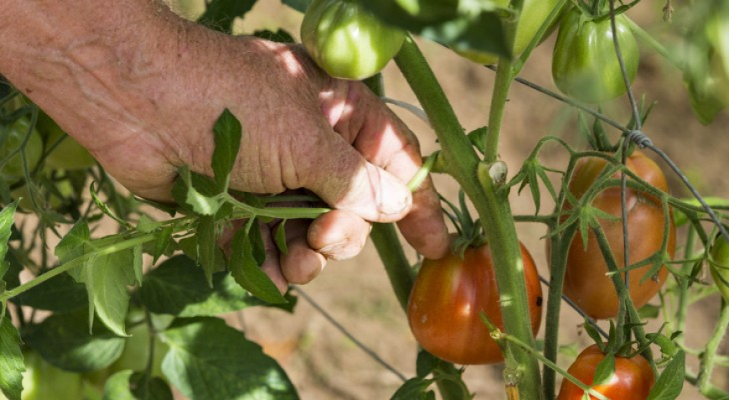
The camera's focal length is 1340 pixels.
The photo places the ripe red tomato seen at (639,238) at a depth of 67.6 cm.
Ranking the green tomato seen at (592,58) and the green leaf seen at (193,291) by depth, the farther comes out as the green leaf.
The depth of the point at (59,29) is 63.1 cm.
